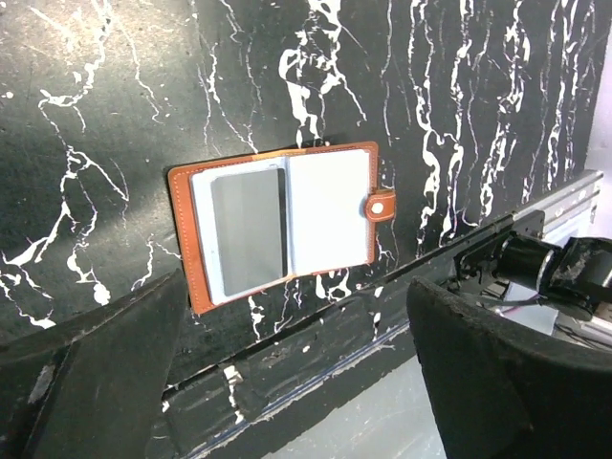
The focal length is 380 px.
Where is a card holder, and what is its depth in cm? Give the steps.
Position in the image: (266, 219)
Endpoints: (179, 242), (395, 198)
Size in the image = sqrt((395 - 179)**2 + (242 - 198)**2) = 220 px
Actual size ~ 16.9 cm
Distance from the camera = focal length * actual size / size in the image = 380 * 16.9 / 220 = 29.2 cm
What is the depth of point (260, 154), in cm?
25.9
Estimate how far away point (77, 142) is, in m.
0.20
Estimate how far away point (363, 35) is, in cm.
28.6
